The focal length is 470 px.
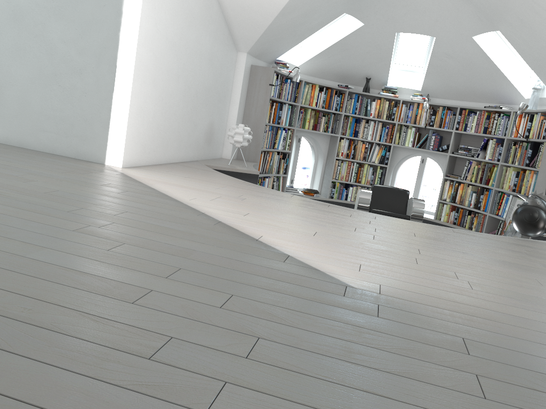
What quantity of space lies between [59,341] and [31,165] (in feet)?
8.99

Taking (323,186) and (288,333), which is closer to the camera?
(288,333)

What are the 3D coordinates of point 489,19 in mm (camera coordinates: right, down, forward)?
(2733, -2156, 5974)

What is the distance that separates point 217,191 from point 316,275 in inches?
74.0

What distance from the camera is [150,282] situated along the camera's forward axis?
5.34ft

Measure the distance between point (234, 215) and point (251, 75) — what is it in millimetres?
4199

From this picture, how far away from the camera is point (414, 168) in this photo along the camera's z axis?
31052mm

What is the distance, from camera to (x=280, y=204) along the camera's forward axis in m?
3.66

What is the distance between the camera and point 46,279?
1.51 m

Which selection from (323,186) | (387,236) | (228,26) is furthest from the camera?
(323,186)

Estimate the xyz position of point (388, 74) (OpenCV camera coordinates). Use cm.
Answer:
(193, -195, 792)

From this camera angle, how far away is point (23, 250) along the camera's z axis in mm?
1734

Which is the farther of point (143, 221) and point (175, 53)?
point (175, 53)

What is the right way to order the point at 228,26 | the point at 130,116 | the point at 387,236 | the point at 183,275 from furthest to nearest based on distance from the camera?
the point at 228,26 > the point at 130,116 > the point at 387,236 > the point at 183,275

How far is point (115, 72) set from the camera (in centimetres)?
407

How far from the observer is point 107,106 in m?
4.12

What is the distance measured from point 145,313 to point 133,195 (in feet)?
5.79

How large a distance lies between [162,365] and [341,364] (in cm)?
48

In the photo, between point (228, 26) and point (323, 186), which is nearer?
point (228, 26)

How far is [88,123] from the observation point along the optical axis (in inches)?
164

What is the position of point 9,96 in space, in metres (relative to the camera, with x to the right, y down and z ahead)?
(-2.42, -0.86, 4.34)

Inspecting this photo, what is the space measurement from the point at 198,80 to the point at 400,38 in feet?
55.8

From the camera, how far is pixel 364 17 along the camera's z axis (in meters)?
6.73
